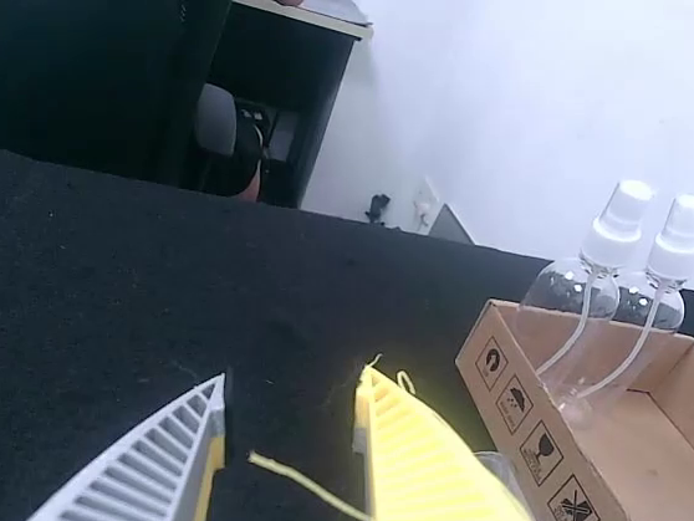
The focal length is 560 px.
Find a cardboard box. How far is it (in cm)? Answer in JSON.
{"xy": [638, 481], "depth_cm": 35.3}
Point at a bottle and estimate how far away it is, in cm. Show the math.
Pixel: (577, 286)
Edge pixels: (560, 260), (617, 304)
Size in the image = sqrt((617 - 560)^2 + (304 - 260)^2) = 72 px
Real size: about 4.3 cm
Distance from the camera = focal length * real size / size in the image = 560 * 4.3 / 72 = 33.4 cm
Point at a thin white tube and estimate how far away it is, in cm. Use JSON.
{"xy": [559, 355], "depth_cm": 36.0}
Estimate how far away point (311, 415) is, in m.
0.337
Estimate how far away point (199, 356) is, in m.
0.356
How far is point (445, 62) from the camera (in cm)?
165.3
